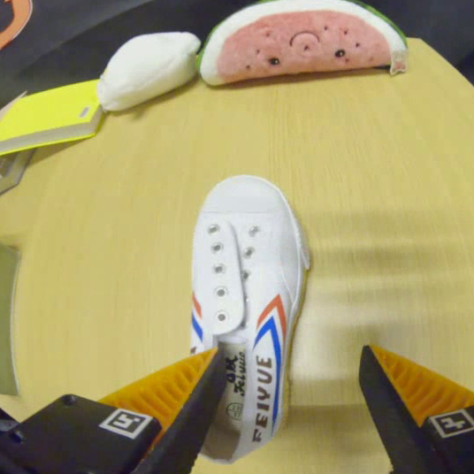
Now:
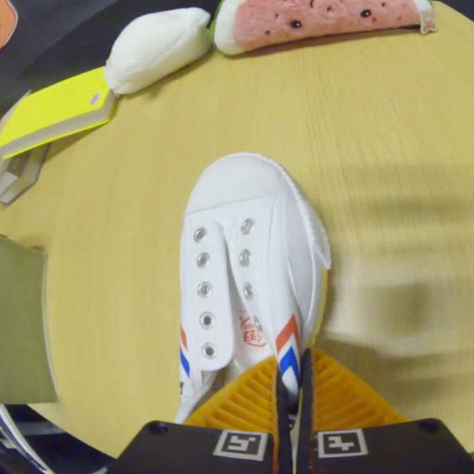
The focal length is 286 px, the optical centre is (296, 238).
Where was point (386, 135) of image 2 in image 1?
[338, 172]
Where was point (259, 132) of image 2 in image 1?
[227, 162]
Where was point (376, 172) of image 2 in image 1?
[324, 205]
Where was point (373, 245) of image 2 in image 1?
[314, 269]
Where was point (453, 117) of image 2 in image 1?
[403, 157]
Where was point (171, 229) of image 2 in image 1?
[142, 242]
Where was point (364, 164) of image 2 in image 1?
[315, 198]
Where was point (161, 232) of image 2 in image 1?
[131, 245]
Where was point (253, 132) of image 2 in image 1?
[222, 162]
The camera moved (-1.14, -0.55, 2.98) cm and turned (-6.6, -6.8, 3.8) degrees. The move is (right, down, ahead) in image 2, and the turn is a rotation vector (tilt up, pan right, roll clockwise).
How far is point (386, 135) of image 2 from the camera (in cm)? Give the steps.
Match in image 1: (338, 172)
Lens distortion: too large to triangulate
Depth by eye ≈ 22.0 cm
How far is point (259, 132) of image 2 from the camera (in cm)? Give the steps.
Match in image 1: (227, 162)
Lens distortion: too large to triangulate
Depth by eye ≈ 26.5 cm
